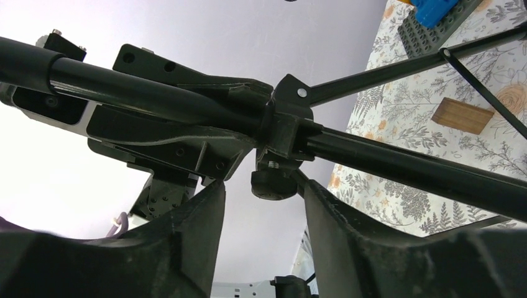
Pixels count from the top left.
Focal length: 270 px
Input: Width across the small wooden block seen at x=456, y=115, please.
A. 31 mm
B. 16 mm
C. 59 mm
D. 113 mm
Output: A. 31 mm
Input: what is distance of the small wooden block seen at x=456, y=115 to the camera
A. 176 mm
B. 307 mm
Output: B. 307 mm
